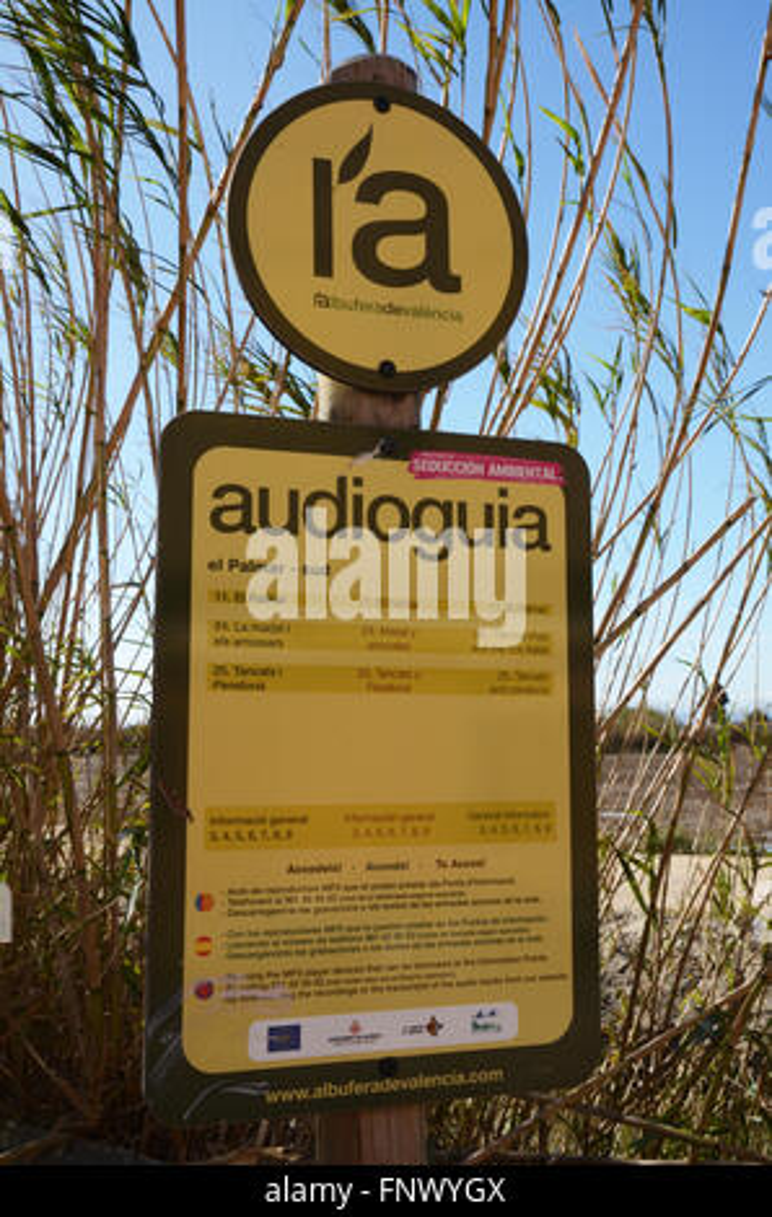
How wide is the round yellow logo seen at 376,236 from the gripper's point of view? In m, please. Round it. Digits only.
0.3
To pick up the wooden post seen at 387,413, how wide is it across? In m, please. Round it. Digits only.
0.1
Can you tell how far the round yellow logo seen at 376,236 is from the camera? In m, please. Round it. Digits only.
2.0
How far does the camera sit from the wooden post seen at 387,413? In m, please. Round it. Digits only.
2.0
